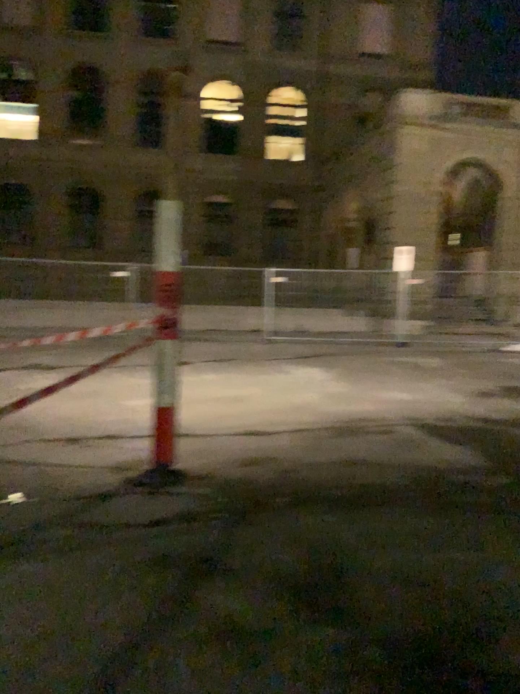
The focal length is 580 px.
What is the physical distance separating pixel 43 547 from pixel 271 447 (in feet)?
7.55

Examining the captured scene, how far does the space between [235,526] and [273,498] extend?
1.69 feet

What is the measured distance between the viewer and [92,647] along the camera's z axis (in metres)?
2.19

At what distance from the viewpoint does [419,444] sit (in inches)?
195

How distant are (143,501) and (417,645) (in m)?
1.99

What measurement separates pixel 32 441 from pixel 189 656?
3.15m

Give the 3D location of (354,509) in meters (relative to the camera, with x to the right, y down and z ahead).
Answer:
(0.60, 1.06, 3.61)

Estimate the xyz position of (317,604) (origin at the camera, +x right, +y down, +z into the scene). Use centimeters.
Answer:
(25, 115, 251)

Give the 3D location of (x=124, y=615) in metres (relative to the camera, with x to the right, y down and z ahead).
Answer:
(-0.56, 1.15, 2.41)

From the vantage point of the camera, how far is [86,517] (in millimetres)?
3406

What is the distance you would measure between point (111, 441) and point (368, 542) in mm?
2627

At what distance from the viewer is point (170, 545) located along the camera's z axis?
307 cm

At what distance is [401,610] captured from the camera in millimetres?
2467

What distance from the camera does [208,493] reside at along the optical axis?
3883mm

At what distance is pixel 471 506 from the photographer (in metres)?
3.68

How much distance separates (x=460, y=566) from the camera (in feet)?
9.39

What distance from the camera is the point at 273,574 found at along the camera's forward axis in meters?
2.77
